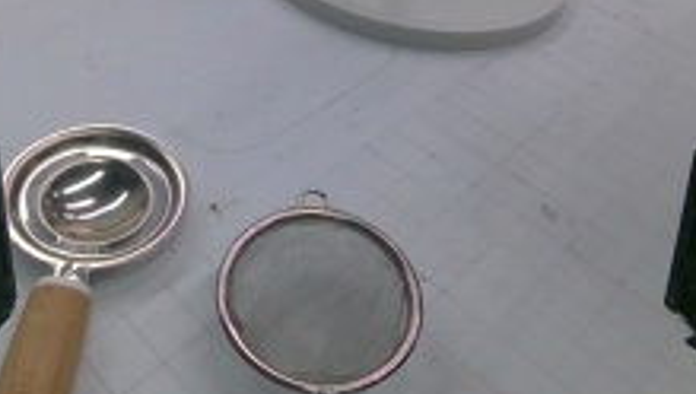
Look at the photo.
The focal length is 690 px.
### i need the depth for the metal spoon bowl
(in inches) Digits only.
10.3

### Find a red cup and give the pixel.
can't see any red cup

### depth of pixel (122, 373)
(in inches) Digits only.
9.0

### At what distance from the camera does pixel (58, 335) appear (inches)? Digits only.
8.4

